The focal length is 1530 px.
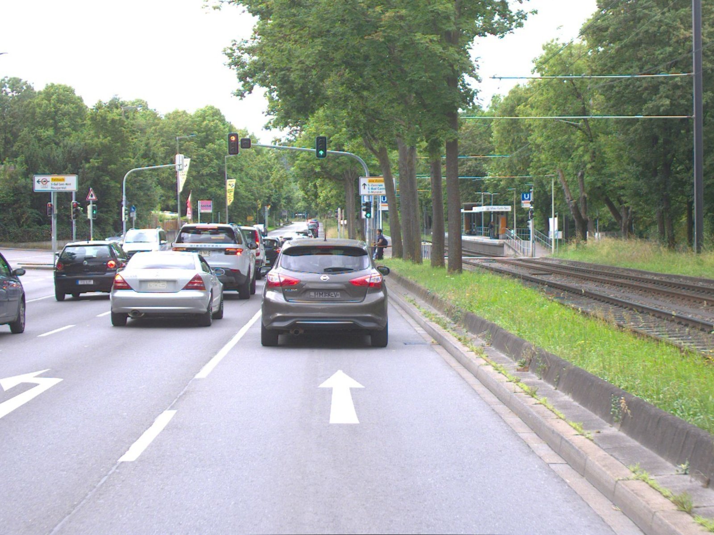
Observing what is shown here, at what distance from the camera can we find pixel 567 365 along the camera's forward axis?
1456cm

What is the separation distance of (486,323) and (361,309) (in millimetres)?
2545

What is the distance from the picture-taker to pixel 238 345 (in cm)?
2175

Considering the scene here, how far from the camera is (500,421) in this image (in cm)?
1289

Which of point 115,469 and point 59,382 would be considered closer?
point 115,469

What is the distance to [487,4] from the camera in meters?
44.8

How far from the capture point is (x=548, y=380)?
1485cm

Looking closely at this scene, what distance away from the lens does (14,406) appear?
13924 millimetres

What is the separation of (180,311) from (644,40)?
42148 millimetres

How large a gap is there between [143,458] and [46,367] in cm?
765

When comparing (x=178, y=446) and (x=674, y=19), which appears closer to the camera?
(x=178, y=446)

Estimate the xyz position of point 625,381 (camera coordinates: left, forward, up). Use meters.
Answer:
(-2.29, 13.03, -0.97)

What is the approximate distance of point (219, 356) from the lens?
65.3 feet

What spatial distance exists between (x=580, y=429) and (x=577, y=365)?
3.54 m

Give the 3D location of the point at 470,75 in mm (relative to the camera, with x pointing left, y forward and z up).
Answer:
(-2879, 38756, 4852)

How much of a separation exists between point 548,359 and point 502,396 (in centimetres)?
80

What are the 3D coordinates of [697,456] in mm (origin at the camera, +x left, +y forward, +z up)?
(-1992, 8937, -1099)

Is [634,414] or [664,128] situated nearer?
[634,414]

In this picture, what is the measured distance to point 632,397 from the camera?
1156 cm

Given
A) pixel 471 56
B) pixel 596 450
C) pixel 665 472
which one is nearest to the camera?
pixel 665 472

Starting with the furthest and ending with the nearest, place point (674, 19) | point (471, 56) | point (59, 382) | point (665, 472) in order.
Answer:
point (674, 19) > point (471, 56) > point (59, 382) > point (665, 472)

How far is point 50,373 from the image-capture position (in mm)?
17214

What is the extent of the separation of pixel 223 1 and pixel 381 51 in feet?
13.8
